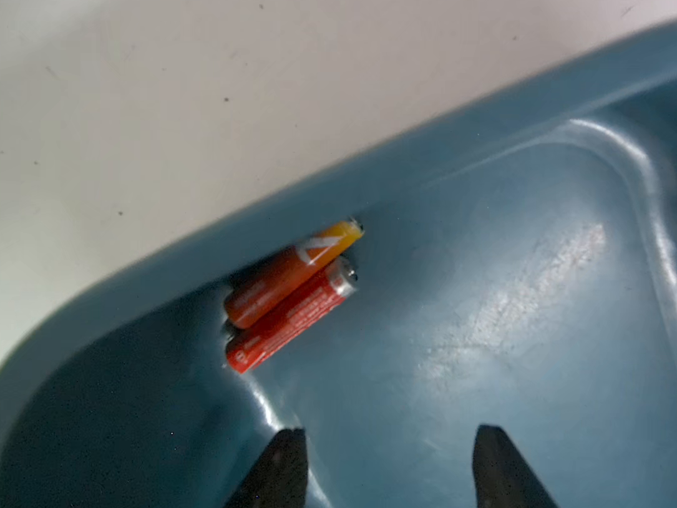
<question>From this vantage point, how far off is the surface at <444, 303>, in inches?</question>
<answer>4.9 inches</answer>
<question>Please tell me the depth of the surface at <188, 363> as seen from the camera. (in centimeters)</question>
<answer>12.4 centimeters</answer>
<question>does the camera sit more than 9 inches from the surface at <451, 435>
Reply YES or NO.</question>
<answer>NO</answer>
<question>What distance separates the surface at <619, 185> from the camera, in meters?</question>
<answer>0.106 meters</answer>
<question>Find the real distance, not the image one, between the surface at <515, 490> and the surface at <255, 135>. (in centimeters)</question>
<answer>9.6 centimeters</answer>
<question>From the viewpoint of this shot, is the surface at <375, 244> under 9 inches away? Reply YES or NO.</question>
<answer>YES</answer>
